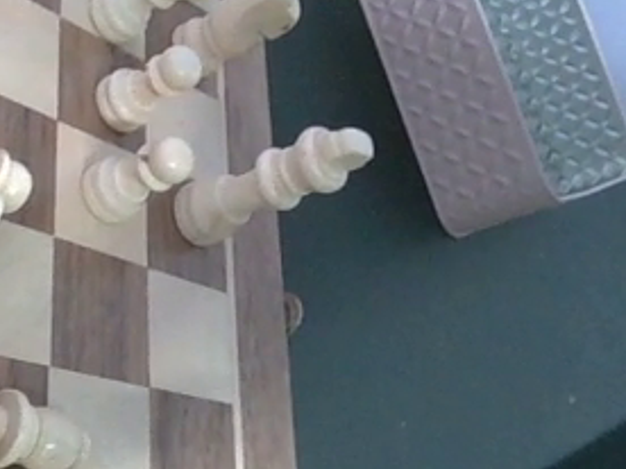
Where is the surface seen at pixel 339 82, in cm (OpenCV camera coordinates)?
(1.0, -6.4, 38.5)

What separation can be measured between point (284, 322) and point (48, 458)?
0.349 ft

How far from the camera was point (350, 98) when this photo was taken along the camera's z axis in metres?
0.388

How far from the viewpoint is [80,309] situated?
0.198 m

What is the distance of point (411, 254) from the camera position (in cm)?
39.0

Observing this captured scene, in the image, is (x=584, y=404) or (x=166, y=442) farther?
(x=584, y=404)

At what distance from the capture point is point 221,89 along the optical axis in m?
0.269

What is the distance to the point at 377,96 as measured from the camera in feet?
1.348

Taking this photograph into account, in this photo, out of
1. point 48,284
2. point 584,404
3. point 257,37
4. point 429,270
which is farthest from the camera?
point 584,404

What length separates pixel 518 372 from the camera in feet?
1.446

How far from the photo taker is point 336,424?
30.8cm

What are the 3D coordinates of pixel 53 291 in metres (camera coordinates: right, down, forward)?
(-0.058, 0.013, 0.192)

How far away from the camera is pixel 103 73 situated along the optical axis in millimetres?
228

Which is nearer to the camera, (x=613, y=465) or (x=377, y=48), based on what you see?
(x=613, y=465)

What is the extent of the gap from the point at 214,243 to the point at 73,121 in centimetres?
5.2

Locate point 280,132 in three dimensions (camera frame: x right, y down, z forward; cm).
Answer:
(-1.3, -3.8, 33.5)

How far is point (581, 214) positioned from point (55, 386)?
0.464 m

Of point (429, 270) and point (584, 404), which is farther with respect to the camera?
point (584, 404)

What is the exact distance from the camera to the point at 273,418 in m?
0.243

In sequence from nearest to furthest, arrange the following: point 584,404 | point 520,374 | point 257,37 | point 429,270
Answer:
point 257,37 < point 429,270 < point 520,374 < point 584,404

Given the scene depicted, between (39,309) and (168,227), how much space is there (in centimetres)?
5.2

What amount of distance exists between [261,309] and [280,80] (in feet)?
0.404

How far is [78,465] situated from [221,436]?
57 millimetres
